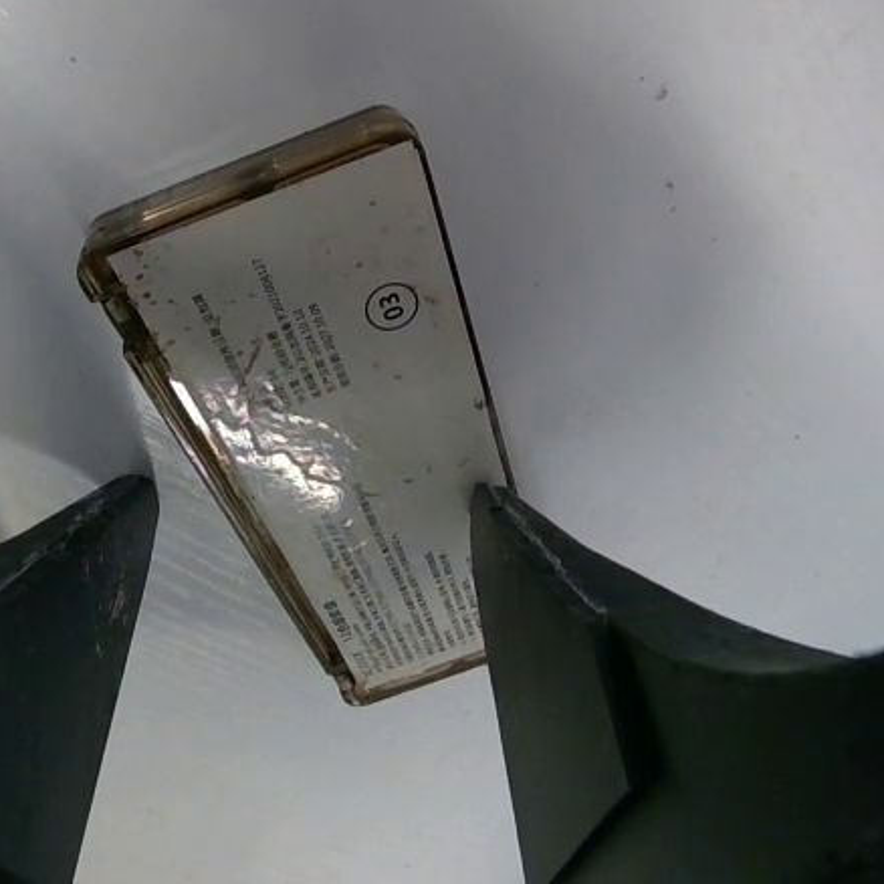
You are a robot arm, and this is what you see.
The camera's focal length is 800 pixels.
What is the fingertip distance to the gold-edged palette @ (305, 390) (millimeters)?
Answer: 28
